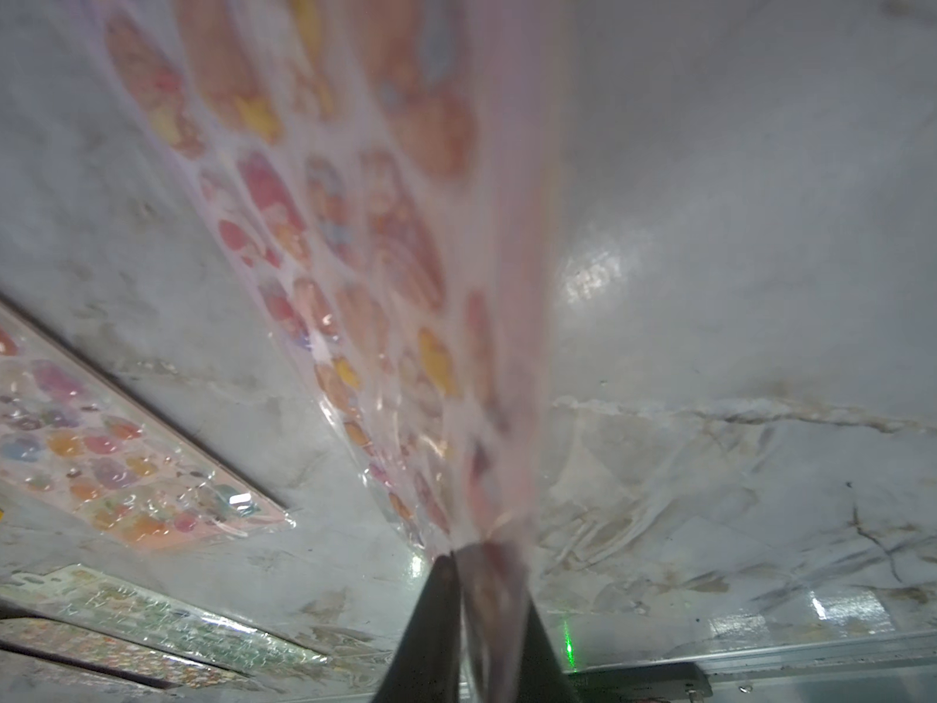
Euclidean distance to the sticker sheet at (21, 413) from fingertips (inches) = 6.1
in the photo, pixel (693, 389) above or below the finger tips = above
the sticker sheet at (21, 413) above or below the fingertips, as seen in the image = above
